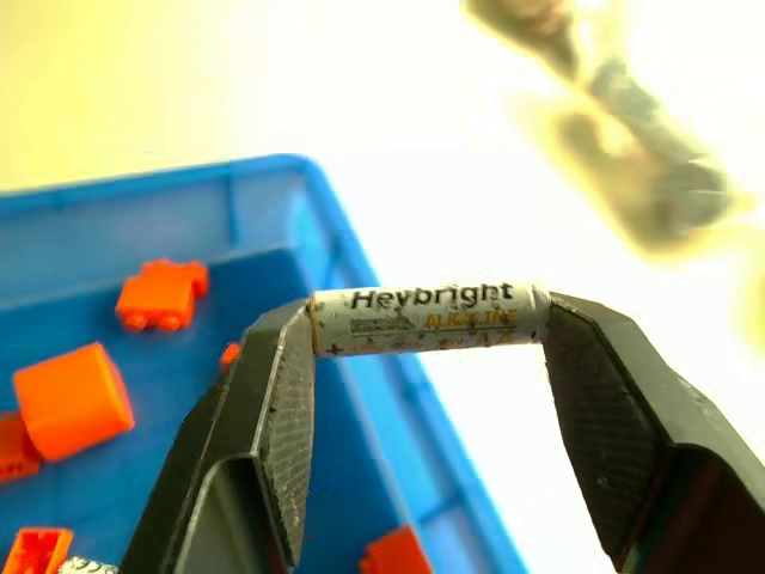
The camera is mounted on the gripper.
If this photo were rotated a quarter turn clockwise, which part would the small orange plastic brick at pixel (73, 395) end up in, bottom or top?
=> top
Seen from the camera, does reaching the small orange plastic brick at pixel (73, 395) from its left put the hand between the battery at pixel (375, 319) and the small orange plastic brick at pixel (73, 395)?
=> no
Is it true that the small orange plastic brick at pixel (73, 395) is closer to the camera than the battery at pixel (375, 319)?
=> no
If arms enter from the left and right edges of the photo and the nearer arm always does the grasp, should the right arm take the large shallow blue plastic bin at pixel (264, 221)?
=> no
